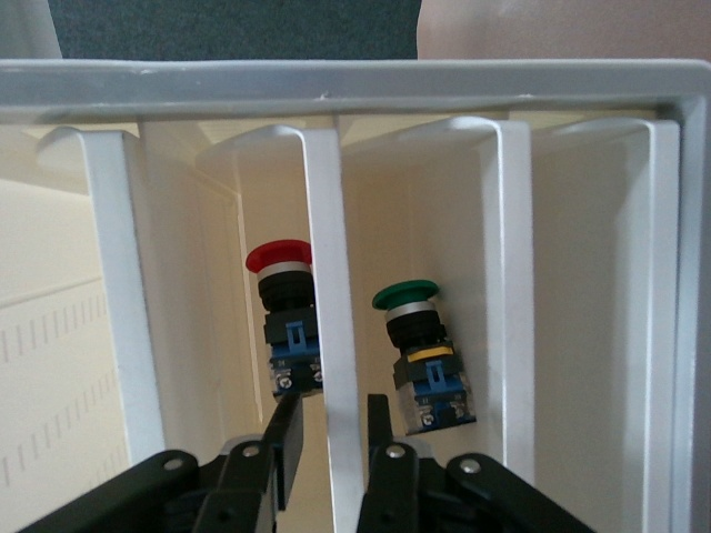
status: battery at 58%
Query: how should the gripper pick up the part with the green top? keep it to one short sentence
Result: grip it gently around the body and lift it straight up so it clears the dividers.
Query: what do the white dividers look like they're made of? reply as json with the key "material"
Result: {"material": "plastic"}
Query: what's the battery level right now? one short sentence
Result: the battery is at 58%.
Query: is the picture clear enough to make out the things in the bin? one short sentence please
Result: yes, it's a bit soft and grainy but the objects are easy to make out.
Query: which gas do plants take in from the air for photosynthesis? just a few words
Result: carbon dioxide
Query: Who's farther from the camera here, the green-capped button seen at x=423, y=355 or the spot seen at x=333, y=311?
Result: the green-capped button
